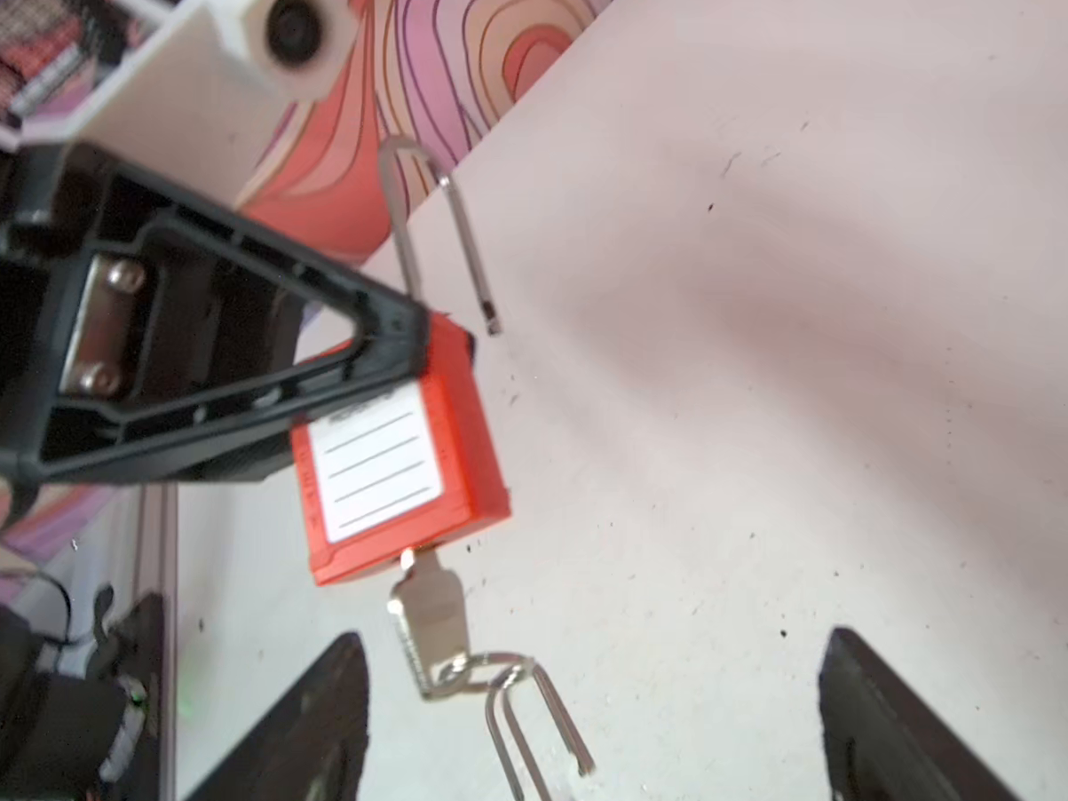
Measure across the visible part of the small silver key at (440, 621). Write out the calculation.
Real size ≈ 1.3 cm
Opposite edges: (399, 627), (465, 619)
Size in pixels = √((465 - 399)² + (627 - 619)²) = 66 px
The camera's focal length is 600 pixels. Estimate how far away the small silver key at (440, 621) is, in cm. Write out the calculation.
Depth = focal length × real size / size in pixels = 600 × 1.3 / 66 = 11.8 cm
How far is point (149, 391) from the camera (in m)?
0.131
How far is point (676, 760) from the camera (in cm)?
22.6
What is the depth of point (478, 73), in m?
0.660
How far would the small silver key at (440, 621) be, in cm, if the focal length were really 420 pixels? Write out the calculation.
Depth = focal length × real size / size in pixels = 420 × 1.3 / 66 = 8.3 cm
